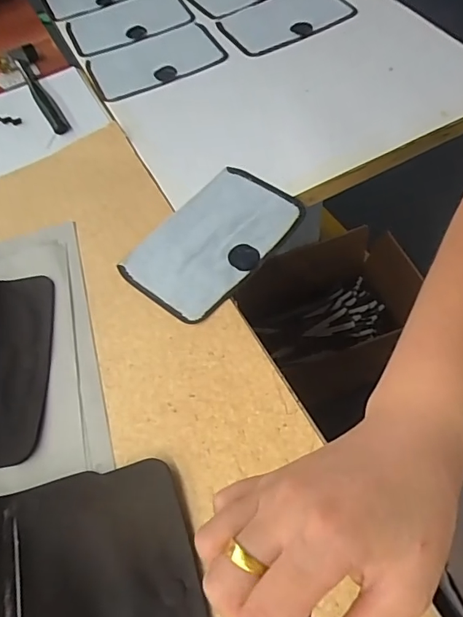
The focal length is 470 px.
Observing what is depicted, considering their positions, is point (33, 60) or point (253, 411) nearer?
point (253, 411)

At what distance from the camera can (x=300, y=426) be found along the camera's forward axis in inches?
18.08

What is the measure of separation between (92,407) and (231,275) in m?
0.214

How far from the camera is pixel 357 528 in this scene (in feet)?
0.574

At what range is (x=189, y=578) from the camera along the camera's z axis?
40.0cm

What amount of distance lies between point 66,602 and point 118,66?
2.563ft

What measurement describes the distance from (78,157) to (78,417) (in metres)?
0.387

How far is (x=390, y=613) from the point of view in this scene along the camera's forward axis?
7.00 inches

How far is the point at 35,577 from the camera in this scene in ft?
1.266

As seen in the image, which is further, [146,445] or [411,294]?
[411,294]

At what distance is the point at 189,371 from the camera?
1.650 ft

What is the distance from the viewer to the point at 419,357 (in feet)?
0.777

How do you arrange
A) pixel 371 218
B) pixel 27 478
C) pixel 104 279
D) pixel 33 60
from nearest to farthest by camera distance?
pixel 27 478 < pixel 104 279 < pixel 33 60 < pixel 371 218

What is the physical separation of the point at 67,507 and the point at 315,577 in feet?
1.042

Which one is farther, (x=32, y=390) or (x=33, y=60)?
(x=33, y=60)

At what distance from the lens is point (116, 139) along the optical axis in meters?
0.677

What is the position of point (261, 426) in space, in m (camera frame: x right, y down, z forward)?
(0.030, 0.117, 0.465)

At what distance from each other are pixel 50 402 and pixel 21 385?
0.038 metres

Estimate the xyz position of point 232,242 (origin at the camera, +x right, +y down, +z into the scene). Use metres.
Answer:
(0.001, -0.082, 0.580)

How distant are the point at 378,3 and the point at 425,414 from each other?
0.848 m

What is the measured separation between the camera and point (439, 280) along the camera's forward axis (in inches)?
10.80

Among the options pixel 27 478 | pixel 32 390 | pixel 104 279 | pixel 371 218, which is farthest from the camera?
pixel 371 218

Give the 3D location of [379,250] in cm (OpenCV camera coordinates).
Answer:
(35.2, -13.9, 112.1)
